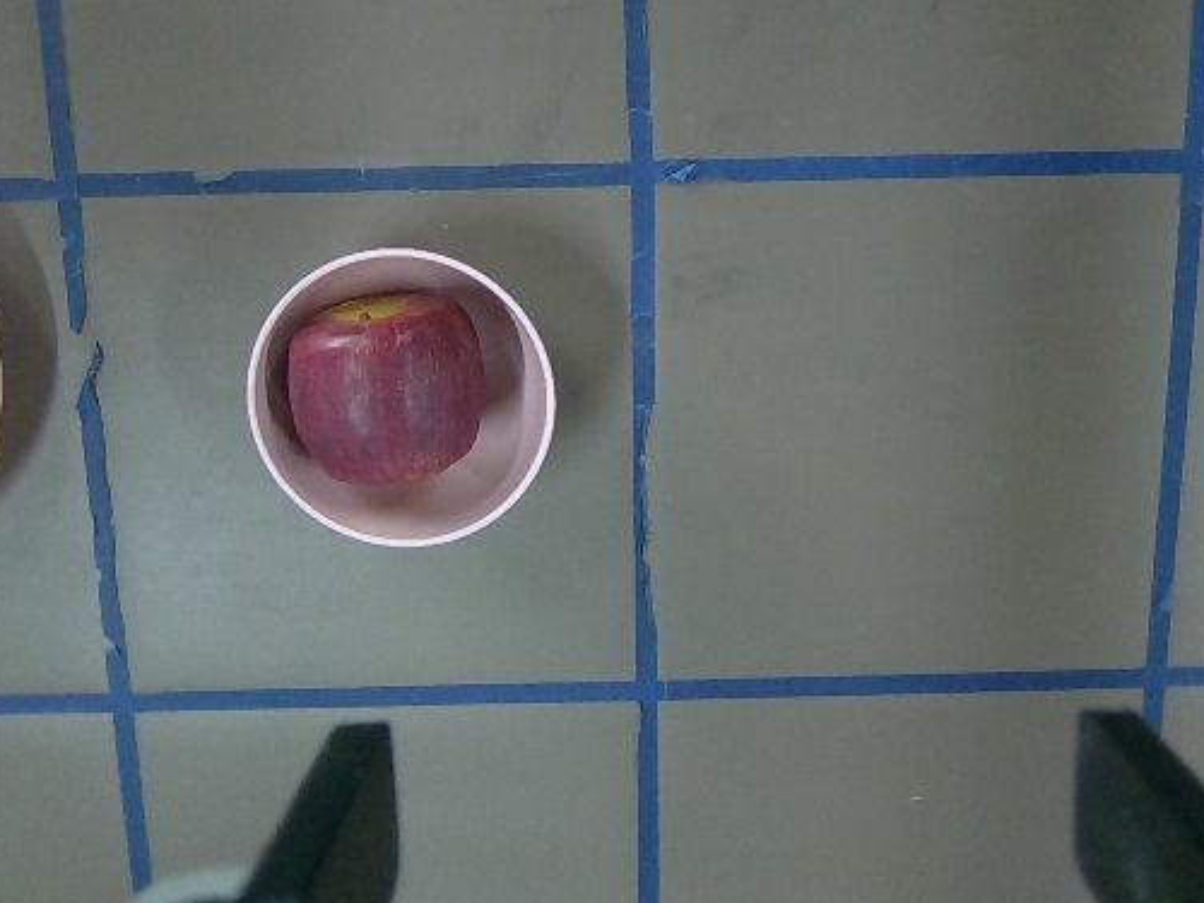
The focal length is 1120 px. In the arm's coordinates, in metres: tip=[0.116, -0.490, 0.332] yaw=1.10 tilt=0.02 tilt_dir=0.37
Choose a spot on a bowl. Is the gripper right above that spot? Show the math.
Bowl: at (514, 461)
Going straight down, the gripper lands at: (666, 383)
Error right in the picture ~ -0.065 m
Error up in the picture ~ -0.027 m
Picture right, in the arm's axes = (cos(yaw), sin(yaw)) = (cos(1.10), sin(1.10)) = (0.454, 0.891)
Picture up, in the arm's axes = (-sin(yaw), cos(yaw)) = (-0.891, 0.454)
Move = error right * picture right + error up * picture up = -0.065 * (0.454, 0.891) + (-0.027) * (-0.891, 0.454) = (-0.005, -0.070) m
Target = tip + move = (0.116, -0.490) + (-0.005, -0.070) = (0.111, -0.560) m
Distance to move = sqrt((-0.005)**2 + (-0.070)**2) = 0.070 m
Lined up (within 0.02 m)? 0.070 >= 0.02, so no
